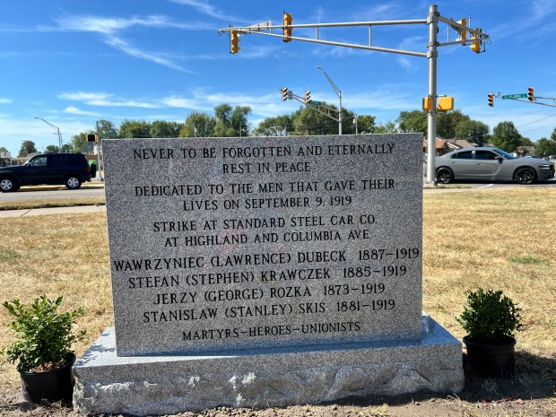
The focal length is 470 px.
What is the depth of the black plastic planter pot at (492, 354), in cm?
333.4
